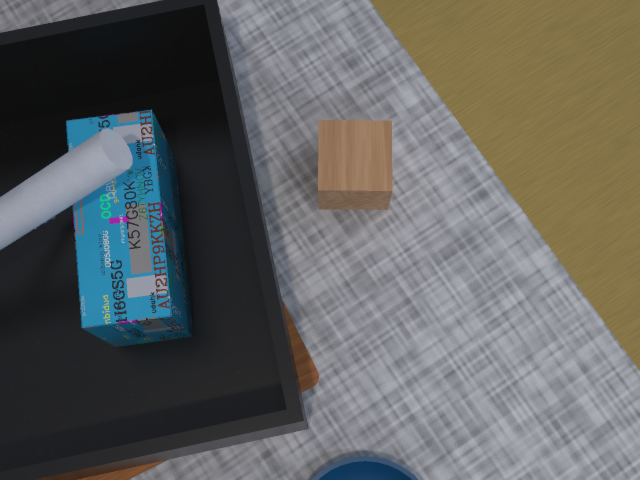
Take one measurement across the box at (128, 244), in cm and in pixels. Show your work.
Actual span ≈ 15.0 cm
Edges: (115, 114), (138, 343)
Span in pixels = √((138 − 115)² + (343 − 114)²) = 230 px
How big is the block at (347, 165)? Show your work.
Actual span ≈ 4.7 cm
Edges: (318, 165), (391, 165)
Span in pixels = 391 − 318 = 73 px
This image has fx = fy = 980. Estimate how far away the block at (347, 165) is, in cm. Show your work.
Depth = focal length × actual span / span in pixels = 980 × 4.7 / 73 = 63.1 cm
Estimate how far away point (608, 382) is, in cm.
65.2
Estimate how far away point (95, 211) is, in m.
0.582
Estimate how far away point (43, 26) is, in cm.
58.3
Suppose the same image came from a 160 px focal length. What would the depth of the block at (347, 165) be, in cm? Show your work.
Depth = focal length × actual span / span in pixels = 160 × 4.7 / 73 = 10.3 cm
